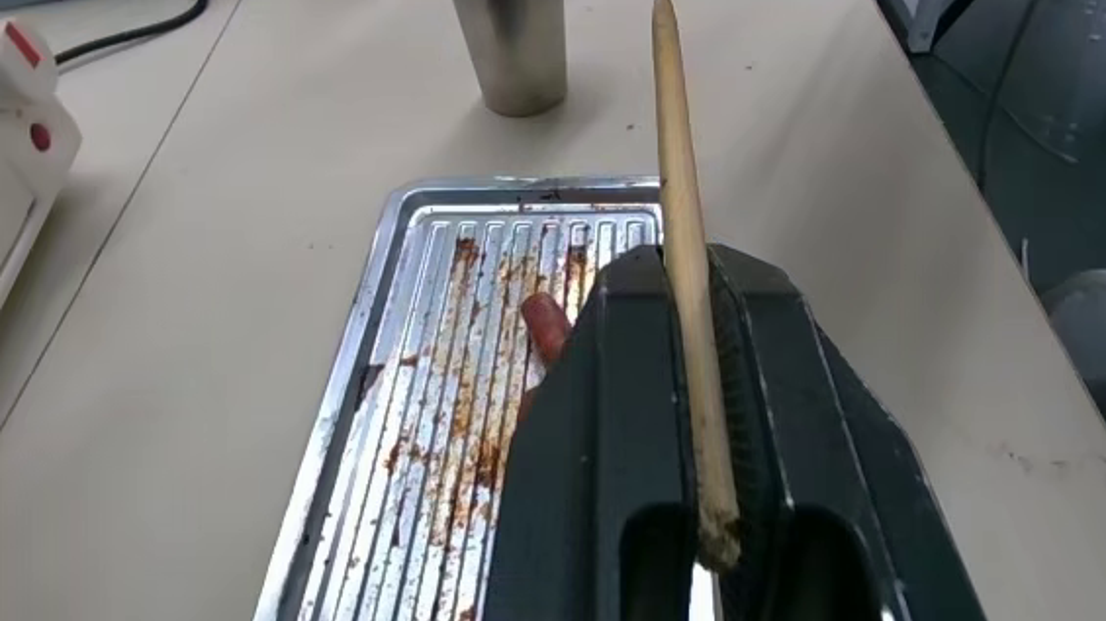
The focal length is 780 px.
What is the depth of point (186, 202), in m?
0.385
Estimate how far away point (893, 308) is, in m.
0.307
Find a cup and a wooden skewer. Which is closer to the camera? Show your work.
Cup: pixel (511, 16), depth: about 36.3 cm
Wooden skewer: pixel (693, 277), depth: about 8.5 cm
Compare the depths: 8.5 < 36.3
Answer: wooden skewer
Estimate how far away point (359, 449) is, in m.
0.270
